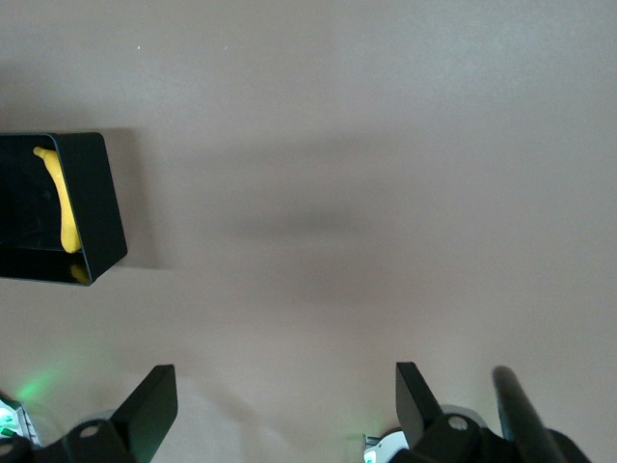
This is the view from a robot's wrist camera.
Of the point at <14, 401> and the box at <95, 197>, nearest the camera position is the box at <95, 197>.
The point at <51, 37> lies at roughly 567mm from the camera.
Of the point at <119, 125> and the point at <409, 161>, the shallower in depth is the point at <409, 161>.
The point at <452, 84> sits 468mm from the camera.
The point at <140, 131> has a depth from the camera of 589mm.
